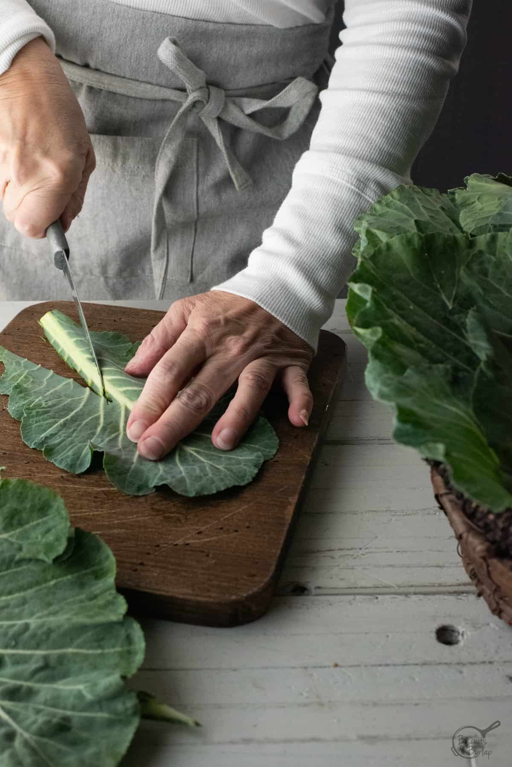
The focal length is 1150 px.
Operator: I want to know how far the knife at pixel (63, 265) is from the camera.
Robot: It's about 107.7 centimetres away.
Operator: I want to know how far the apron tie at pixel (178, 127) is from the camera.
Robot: It's about 125.9 centimetres away.
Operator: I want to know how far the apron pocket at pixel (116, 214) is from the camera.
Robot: It's about 133.3 centimetres away.
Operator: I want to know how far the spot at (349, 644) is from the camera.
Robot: It's about 82.2 centimetres away.
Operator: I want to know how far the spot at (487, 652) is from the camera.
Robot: It's about 81.5 centimetres away.
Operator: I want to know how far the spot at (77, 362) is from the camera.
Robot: It's about 109.0 centimetres away.
